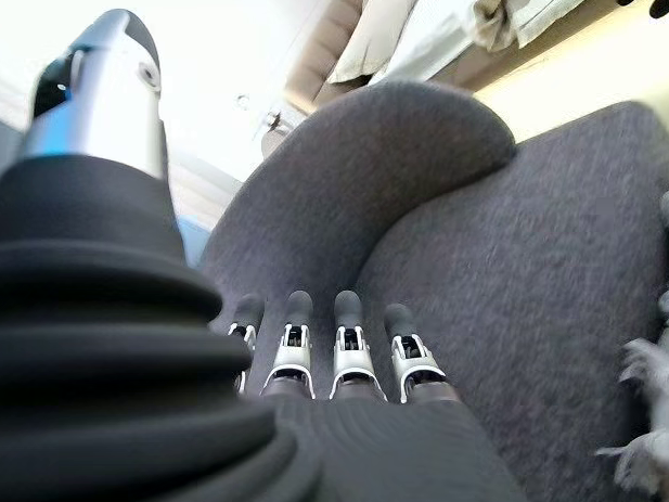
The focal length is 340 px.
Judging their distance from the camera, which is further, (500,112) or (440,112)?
(500,112)

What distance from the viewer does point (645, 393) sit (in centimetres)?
37.1

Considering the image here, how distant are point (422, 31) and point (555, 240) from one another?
4.750 feet

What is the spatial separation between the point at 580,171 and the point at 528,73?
1016mm

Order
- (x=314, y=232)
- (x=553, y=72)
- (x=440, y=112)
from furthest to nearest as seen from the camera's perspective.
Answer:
(x=553, y=72)
(x=314, y=232)
(x=440, y=112)

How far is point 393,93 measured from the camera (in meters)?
0.666

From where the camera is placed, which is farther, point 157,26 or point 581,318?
point 157,26

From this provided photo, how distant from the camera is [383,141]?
73.2 cm

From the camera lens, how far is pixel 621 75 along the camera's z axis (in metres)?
1.041

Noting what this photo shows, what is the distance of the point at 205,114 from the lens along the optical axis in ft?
5.737

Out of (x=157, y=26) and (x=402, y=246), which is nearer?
(x=402, y=246)

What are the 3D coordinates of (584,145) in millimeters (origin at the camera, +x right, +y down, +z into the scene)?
(368, -158, 526)

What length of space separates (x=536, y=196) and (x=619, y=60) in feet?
3.023

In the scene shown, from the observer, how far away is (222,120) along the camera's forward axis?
1.790 metres

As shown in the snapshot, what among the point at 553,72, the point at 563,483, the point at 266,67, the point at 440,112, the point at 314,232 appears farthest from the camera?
the point at 266,67

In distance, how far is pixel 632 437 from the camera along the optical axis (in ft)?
1.190

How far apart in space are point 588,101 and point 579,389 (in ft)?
3.588

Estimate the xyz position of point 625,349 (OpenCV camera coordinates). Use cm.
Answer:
(29.9, 10.0, 38.6)

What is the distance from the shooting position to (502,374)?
440 millimetres

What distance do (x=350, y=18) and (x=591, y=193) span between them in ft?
7.241

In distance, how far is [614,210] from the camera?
1.461 ft

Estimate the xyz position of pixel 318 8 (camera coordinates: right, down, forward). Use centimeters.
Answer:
(-10.0, -146.5, 196.4)

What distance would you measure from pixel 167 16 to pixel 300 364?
2075 mm
